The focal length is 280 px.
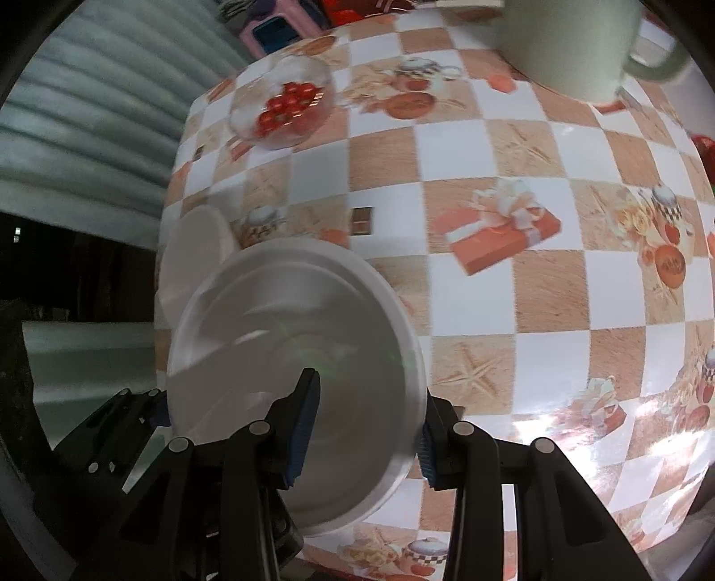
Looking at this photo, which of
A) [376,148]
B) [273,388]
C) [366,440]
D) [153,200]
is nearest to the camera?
[366,440]

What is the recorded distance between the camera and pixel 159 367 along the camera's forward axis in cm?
31.7

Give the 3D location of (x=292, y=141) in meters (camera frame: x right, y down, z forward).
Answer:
(-0.067, -0.160, 0.233)

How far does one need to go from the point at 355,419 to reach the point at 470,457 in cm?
7.8

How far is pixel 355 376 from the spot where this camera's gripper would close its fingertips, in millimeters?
6

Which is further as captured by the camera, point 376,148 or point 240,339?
point 376,148

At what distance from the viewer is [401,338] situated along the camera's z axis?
8.9cm

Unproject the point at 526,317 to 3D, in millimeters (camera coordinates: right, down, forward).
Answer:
(120, 10, 173)

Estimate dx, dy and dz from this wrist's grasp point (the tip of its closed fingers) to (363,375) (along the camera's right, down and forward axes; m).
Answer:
(0.000, -0.001, 0.003)

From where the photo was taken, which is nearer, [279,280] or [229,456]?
[229,456]

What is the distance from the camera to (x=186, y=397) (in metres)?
0.12

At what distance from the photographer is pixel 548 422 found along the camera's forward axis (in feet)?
0.52

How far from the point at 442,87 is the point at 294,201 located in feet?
0.62

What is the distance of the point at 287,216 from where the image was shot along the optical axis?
249 mm

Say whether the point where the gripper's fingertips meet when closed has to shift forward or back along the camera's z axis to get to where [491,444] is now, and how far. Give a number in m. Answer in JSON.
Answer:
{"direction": "back", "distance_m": 0.063}

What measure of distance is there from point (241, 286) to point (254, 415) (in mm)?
76

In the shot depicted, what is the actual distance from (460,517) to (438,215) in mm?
197

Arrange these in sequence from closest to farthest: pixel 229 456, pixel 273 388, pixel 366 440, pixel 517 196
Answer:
pixel 229 456, pixel 366 440, pixel 273 388, pixel 517 196

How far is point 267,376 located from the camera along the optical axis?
0.490 feet

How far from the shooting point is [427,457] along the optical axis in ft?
0.24

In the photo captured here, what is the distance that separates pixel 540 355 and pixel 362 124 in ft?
0.84

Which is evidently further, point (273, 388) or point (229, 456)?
point (273, 388)

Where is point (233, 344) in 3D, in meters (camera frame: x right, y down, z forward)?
(-0.072, 0.023, 0.144)

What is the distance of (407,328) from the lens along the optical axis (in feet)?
0.29

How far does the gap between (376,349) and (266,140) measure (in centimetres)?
21.9

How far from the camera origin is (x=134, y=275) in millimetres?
597

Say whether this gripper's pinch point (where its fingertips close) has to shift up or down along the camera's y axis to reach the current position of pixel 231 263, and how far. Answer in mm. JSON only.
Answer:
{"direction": "up", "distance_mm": 56}
